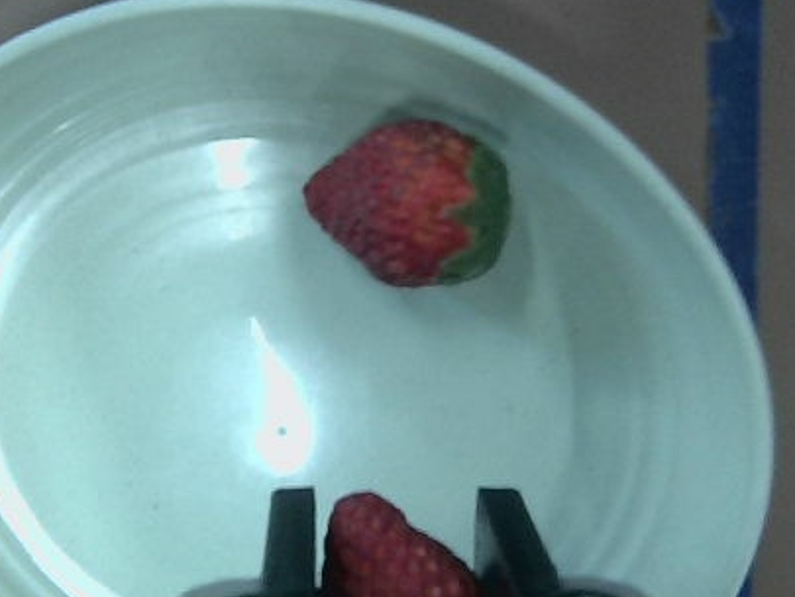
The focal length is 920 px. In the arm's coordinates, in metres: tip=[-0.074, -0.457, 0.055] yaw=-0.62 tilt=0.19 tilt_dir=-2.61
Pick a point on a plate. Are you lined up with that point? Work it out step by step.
Plate: pixel (93, 334)
Spot straight below the gripper: (399, 539)
Offset right in the image ~ -0.070 m
Offset up in the image ~ 0.017 m
Image right, in the arm's axes = (cos(yaw), sin(yaw)) = (cos(-0.62), sin(-0.62)) = (0.814, -0.581)
Image up, in the arm's axes = (-sin(yaw), cos(yaw)) = (0.581, 0.814)
Move = offset right * image right + offset up * image up = -0.070 * (0.814, -0.581) + 0.017 * (0.581, 0.814) = (-0.047, 0.055) m
New position = tip + move = (-0.074, -0.457) + (-0.047, 0.055) = (-0.121, -0.402) m
Distance to move = sqrt((-0.047)**2 + 0.055**2) = 0.072 m
Lined up (within 0.02 m)? 0.072 >= 0.02, so no
